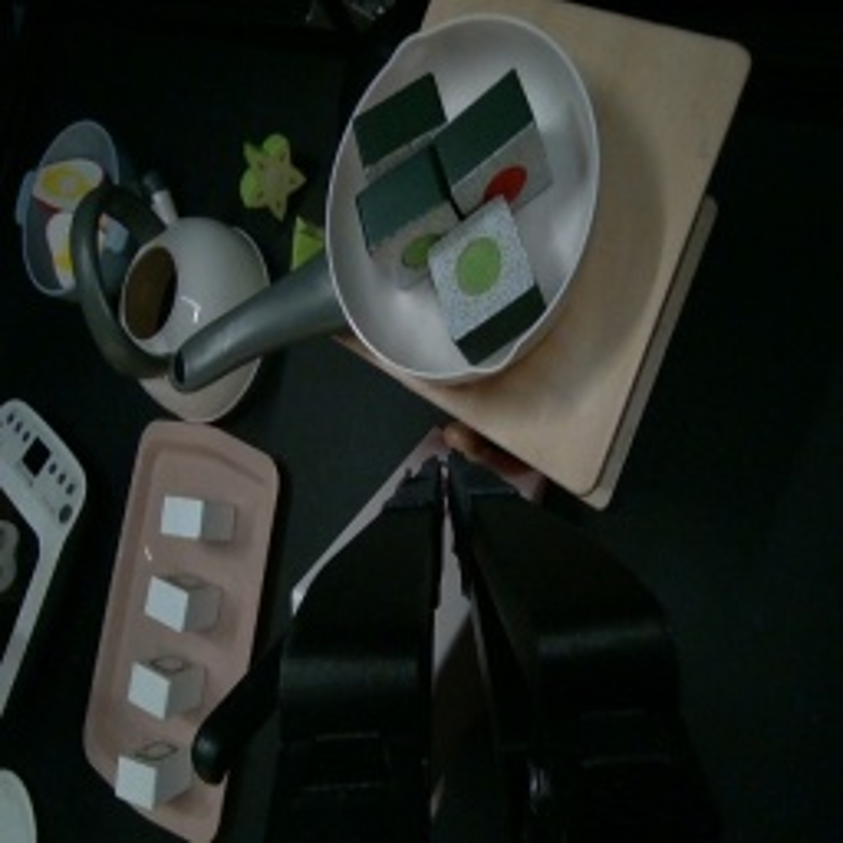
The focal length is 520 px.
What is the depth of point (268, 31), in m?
0.445
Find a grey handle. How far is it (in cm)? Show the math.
Pixel: (301, 304)
Edge pixels: (176, 357), (334, 291)
Apparent size = √((334 - 176)² + (357 - 291)²) = 171 px
Physical size ≈ 8.2 cm
Depth = focal length × physical size / apparent size = 520 × 8.2 / 171 = 24.9 cm
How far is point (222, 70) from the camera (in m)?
0.485
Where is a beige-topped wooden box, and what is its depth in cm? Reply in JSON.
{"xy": [663, 97], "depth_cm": 21.4}
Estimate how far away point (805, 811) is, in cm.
25.6
